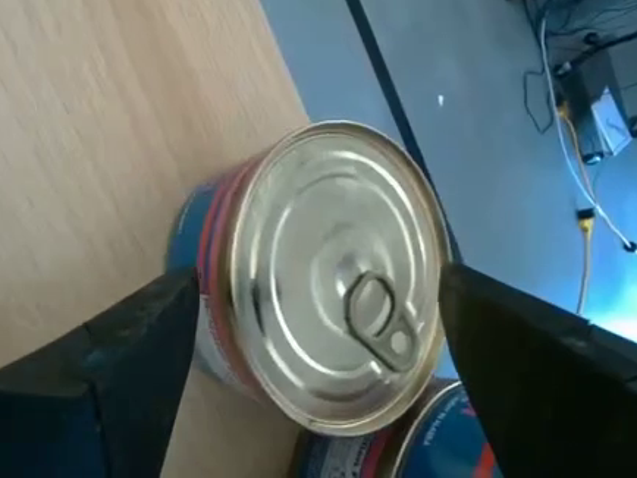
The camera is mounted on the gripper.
The can at (435, 446) lies ahead of the gripper tips, along the gripper axis, by 6 millimeters.
To center on the can at (435, 446), the arm must translate right.
